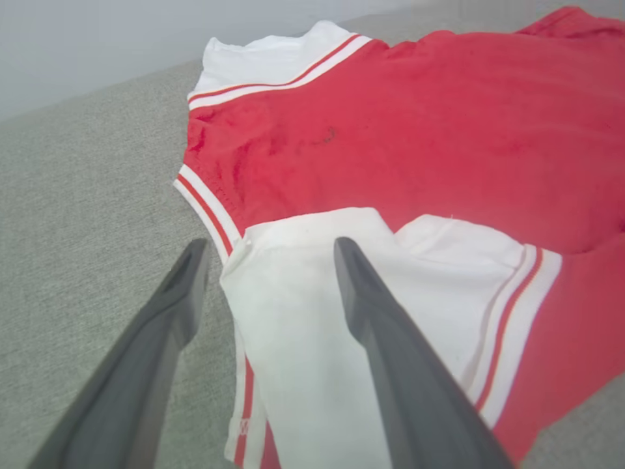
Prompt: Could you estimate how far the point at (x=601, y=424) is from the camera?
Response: 15 cm

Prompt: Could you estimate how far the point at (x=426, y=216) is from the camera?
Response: 18 cm

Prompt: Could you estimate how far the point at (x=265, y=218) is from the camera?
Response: 18 cm

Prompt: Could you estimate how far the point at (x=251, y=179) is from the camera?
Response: 19 cm

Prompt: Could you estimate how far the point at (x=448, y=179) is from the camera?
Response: 20 cm

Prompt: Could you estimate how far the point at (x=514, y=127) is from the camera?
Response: 22 cm

